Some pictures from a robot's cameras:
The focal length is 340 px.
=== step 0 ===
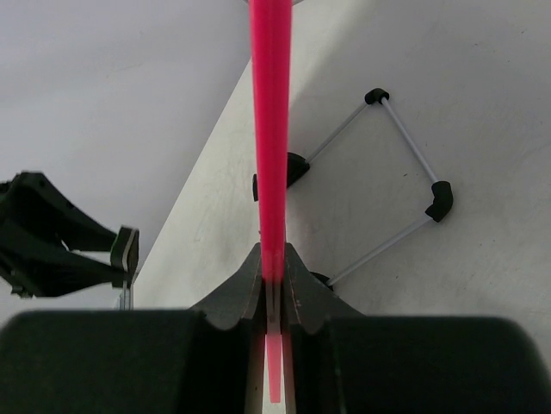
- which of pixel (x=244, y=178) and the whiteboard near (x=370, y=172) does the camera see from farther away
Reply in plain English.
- Given pixel (x=244, y=178) and the whiteboard near (x=370, y=172), the farther one from the lens is pixel (x=244, y=178).
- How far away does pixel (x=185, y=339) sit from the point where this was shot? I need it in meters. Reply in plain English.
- In camera coordinates, pixel (x=185, y=339) has a depth of 0.033m.
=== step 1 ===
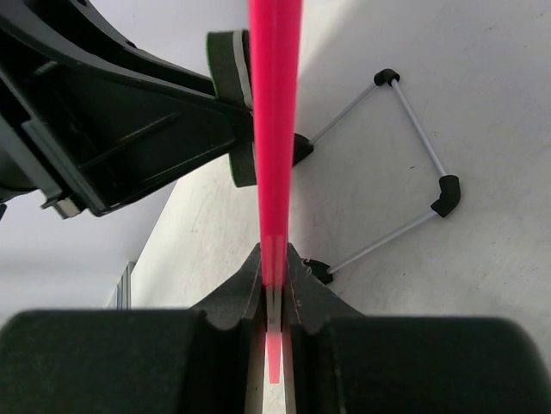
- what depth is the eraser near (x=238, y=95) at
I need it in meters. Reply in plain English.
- Looking through the camera, the eraser near (x=238, y=95) is about 0.145m away.
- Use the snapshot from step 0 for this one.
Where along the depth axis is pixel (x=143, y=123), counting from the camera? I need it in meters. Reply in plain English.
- The camera sees pixel (x=143, y=123) at a depth of 0.750m.
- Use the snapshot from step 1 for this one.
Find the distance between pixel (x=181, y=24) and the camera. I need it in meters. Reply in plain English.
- The camera sees pixel (x=181, y=24) at a depth of 0.699m.
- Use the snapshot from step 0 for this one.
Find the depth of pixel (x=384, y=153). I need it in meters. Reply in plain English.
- The distance between the lens and pixel (x=384, y=153) is 0.277m.
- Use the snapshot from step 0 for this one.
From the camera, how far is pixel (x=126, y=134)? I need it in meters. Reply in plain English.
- The distance between the lens and pixel (x=126, y=134) is 0.745m.
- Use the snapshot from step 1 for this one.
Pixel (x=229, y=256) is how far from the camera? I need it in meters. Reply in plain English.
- From the lens, pixel (x=229, y=256) is about 0.412m away.
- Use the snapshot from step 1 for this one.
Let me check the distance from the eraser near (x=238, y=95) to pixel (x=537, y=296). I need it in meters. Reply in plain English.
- Measured in 3D, the distance from the eraser near (x=238, y=95) to pixel (x=537, y=296) is 0.162m.
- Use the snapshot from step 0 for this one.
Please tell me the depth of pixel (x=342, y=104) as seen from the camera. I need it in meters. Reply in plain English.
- Along the camera's viewing axis, pixel (x=342, y=104) is 0.358m out.
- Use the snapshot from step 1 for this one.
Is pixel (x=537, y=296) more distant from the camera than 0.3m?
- no
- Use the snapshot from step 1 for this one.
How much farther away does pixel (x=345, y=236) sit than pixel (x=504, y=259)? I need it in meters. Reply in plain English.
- The depth offset of pixel (x=345, y=236) relative to pixel (x=504, y=259) is 0.097m.
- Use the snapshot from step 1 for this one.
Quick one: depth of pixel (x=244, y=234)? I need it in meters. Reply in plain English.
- The z-distance from the camera to pixel (x=244, y=234) is 0.399m.
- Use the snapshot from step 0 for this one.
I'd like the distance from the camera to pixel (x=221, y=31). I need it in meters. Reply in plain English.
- The camera depth at pixel (x=221, y=31) is 0.744m.
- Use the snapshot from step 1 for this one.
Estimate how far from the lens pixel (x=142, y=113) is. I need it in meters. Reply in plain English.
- In camera coordinates, pixel (x=142, y=113) has a depth of 0.142m.
